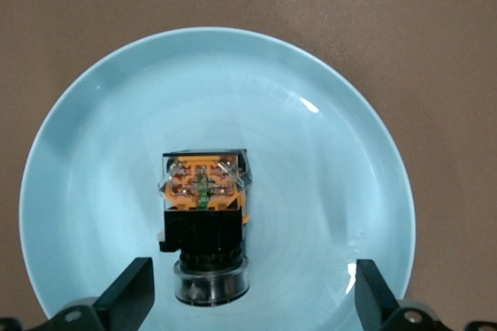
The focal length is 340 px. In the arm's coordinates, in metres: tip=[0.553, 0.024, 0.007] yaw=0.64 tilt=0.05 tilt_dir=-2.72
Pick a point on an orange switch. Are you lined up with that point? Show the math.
Orange switch: at (204, 215)
Going straight down, the gripper lands at: (254, 277)
Offset right in the image ≈ -0.018 m
Offset up in the image ≈ 0.035 m
Image right, in the arm's axes = (cos(yaw), sin(yaw)) = (cos(0.64), sin(0.64)) = (0.802, 0.597)
Image up, in the arm's axes = (-sin(yaw), cos(yaw)) = (-0.597, 0.802)
Move = offset right × image right + offset up × image up = -0.018 × (0.802, 0.597) + 0.035 × (-0.597, 0.802) = (-0.035, 0.017) m
Goal = tip + move = (0.553, 0.024) + (-0.035, 0.017) = (0.518, 0.041) m
Distance to move = √((-0.035)² + 0.017²) = 0.039 m
Lined up (within 0.02 m)? 0.039 ≥ 0.02, so no
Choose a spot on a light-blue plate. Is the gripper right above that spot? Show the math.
Light-blue plate: at (96, 153)
Going straight down, the gripper lands at: (254, 277)
Offset right in the image ≈ -0.082 m
Offset up in the image ≈ 0.060 m
Image right, in the arm's axes = (cos(yaw), sin(yaw)) = (cos(0.64), sin(0.64)) = (0.802, 0.597)
Image up, in the arm's axes = (-sin(yaw), cos(yaw)) = (-0.597, 0.802)
Move = offset right × image right + offset up × image up = -0.082 × (0.802, 0.597) + 0.060 × (-0.597, 0.802) = (-0.102, -0.001) m
Goal = tip + move = (0.553, 0.024) + (-0.102, -0.001) = (0.451, 0.023) m
Distance to move = √((-0.102)² + (-0.001)²) = 0.102 m
Lined up (within 0.02 m)? 0.102 ≥ 0.02, so no
